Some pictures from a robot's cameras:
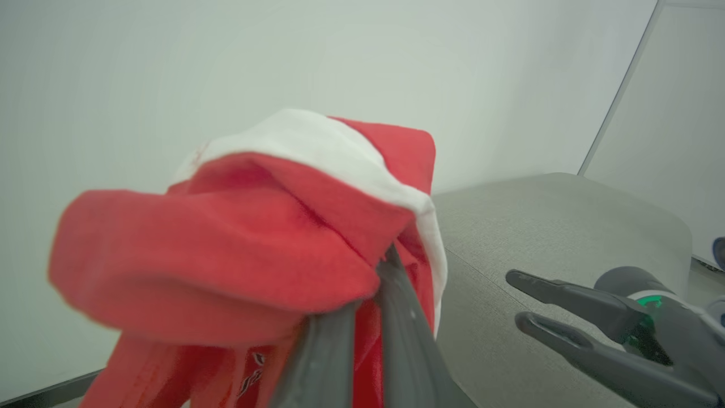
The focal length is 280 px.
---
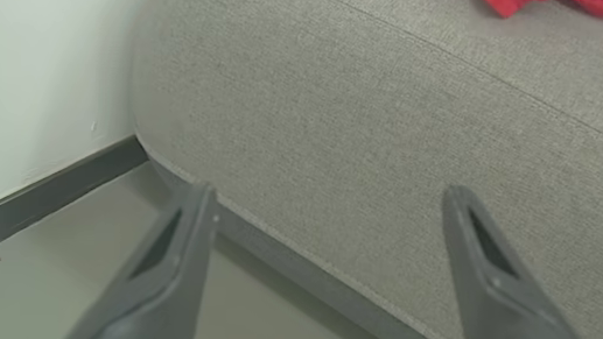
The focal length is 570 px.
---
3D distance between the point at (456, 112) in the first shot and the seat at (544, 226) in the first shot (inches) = 14.1
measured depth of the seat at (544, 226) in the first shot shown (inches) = 26.0
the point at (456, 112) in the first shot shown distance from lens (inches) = 27.8
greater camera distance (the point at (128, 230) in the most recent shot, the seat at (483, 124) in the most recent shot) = point at (128, 230) in the most recent shot
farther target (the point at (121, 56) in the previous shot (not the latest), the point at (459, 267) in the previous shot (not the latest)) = point at (459, 267) in the previous shot (not the latest)
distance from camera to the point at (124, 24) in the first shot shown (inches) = 12.0
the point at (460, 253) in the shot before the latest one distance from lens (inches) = 21.0
